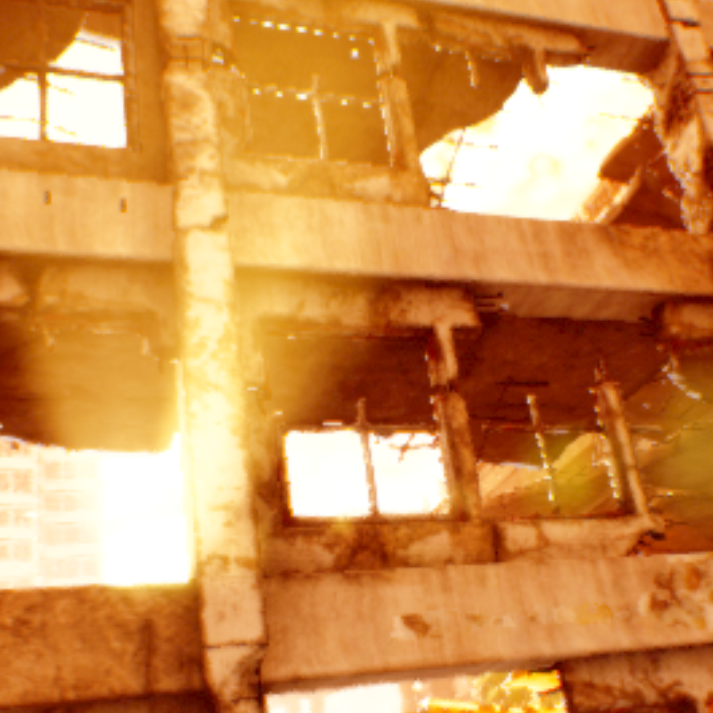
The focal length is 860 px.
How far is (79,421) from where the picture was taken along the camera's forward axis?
878 cm

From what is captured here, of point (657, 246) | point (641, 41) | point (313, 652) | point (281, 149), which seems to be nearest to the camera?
point (313, 652)

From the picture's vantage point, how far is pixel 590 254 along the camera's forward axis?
7508mm

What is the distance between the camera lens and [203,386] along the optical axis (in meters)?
5.83

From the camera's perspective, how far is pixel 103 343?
302 inches

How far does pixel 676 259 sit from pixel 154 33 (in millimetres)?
4753

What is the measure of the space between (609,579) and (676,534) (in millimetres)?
10094

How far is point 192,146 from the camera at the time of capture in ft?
22.5

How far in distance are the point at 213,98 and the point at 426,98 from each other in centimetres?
333

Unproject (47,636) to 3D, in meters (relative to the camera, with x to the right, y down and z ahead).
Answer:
(-1.78, 1.64, 4.82)

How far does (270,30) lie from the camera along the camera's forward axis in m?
8.88

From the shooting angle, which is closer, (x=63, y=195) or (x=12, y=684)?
(x=12, y=684)

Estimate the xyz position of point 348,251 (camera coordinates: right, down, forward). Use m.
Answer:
(-0.05, -0.73, 6.83)

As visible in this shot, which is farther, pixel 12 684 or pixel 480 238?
pixel 480 238

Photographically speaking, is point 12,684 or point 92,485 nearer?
point 12,684

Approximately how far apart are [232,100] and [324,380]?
2507mm

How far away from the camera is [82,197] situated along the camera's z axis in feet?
21.1

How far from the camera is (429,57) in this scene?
9379 mm

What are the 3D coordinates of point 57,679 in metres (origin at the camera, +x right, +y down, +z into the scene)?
(-1.70, 1.85, 4.71)

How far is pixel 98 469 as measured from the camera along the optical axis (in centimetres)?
7746

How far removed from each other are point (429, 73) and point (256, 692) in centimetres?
681

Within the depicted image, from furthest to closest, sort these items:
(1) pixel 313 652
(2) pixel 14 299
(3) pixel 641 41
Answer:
(3) pixel 641 41, (2) pixel 14 299, (1) pixel 313 652

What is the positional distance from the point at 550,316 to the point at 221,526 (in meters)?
3.66
